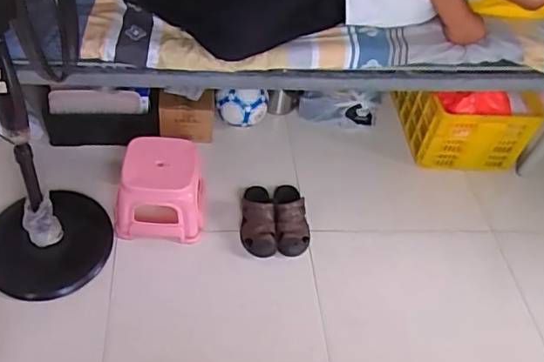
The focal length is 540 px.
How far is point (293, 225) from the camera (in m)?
1.65
